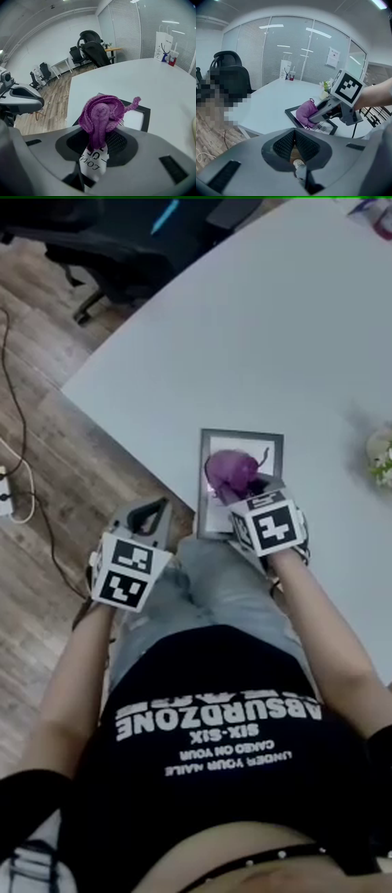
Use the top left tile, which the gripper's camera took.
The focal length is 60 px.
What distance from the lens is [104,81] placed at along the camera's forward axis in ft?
0.81

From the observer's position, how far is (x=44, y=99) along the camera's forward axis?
1.68m

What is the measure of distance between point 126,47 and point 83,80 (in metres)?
1.93

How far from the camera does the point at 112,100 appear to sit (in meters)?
0.09

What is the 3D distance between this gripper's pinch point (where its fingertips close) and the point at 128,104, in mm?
100

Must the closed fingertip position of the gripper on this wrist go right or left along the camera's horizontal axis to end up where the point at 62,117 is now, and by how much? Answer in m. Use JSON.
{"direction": "left", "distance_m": 0.744}

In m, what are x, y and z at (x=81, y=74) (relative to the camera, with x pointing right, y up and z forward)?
(-0.106, 0.153, 0.352)

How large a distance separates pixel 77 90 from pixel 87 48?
0.45 meters

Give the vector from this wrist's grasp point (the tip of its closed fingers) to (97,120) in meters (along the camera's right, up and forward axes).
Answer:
(0.007, 0.017, -0.026)

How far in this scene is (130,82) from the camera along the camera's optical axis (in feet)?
0.69

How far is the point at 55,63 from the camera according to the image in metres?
2.37

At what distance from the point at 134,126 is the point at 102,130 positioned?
0.08m

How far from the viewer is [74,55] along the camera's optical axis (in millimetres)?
2341

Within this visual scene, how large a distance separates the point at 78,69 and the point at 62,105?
2.30 meters

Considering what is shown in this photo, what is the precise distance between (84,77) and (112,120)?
0.29m

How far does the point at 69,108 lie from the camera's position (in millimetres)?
185

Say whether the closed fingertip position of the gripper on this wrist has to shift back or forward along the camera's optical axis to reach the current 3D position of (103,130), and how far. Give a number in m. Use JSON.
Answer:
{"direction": "back", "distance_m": 0.028}

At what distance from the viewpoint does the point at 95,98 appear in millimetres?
91

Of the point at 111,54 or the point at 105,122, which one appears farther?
the point at 111,54

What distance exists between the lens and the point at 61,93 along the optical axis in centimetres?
164.3

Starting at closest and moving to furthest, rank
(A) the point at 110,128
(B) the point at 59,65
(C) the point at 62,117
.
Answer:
(A) the point at 110,128 < (C) the point at 62,117 < (B) the point at 59,65

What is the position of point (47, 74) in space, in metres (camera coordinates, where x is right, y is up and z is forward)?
(-2.711, 1.260, 2.348)

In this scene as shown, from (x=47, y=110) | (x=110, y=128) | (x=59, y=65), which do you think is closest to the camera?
(x=110, y=128)

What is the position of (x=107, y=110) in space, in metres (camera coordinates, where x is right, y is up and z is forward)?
(0.014, -0.019, 0.084)

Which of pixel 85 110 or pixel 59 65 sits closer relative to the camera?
pixel 85 110

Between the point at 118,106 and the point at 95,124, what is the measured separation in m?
0.04

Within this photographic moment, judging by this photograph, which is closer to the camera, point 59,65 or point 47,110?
point 47,110
